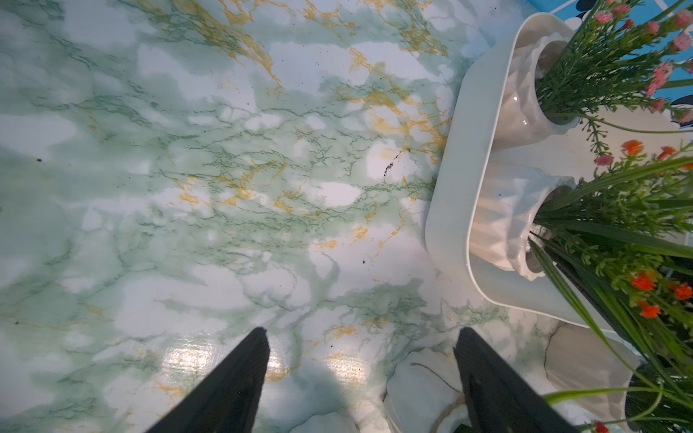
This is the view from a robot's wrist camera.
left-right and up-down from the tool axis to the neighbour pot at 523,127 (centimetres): right: 15.5; up: 4.5
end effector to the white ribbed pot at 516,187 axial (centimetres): 12.7
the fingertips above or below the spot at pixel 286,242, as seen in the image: below
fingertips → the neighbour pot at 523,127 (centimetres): 23.4
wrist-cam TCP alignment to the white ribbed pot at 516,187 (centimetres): right: 13.4; up: 0.7
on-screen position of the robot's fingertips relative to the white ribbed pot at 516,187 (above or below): below
